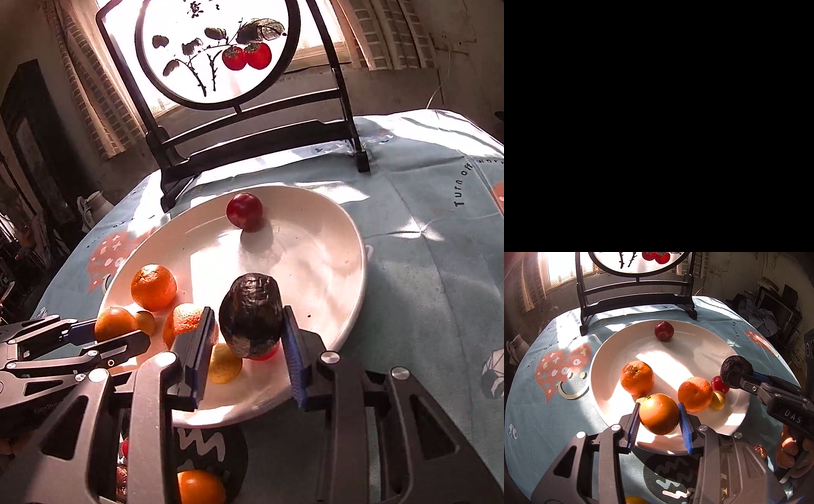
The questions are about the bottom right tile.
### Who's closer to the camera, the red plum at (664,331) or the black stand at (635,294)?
the red plum

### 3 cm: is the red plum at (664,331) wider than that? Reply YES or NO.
YES

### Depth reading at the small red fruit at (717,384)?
15.7 cm

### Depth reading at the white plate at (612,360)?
19.4 cm

